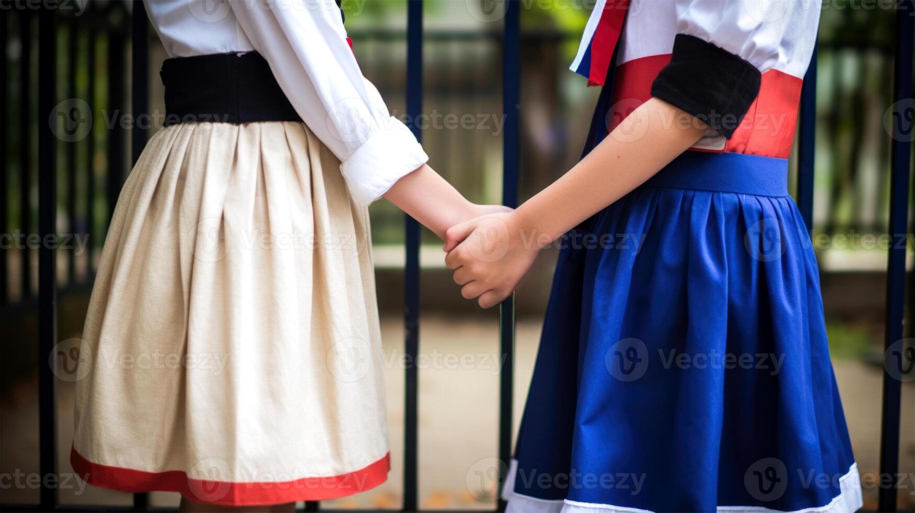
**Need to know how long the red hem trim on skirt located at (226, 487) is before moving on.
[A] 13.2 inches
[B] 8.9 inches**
A

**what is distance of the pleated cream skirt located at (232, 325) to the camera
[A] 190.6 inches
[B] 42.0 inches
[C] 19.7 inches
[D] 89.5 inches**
B

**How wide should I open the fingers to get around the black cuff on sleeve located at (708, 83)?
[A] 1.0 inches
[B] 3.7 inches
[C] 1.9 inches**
B

